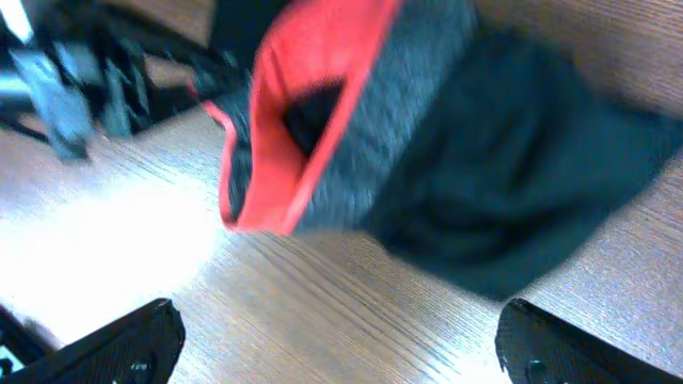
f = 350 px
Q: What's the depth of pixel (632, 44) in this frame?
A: 0.201 meters.
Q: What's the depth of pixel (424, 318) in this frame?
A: 0.271 meters.
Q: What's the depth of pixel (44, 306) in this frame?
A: 0.466 meters.
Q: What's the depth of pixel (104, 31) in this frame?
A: 0.177 meters.
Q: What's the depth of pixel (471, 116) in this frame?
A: 0.234 meters.
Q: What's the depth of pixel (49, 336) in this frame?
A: 0.473 meters.
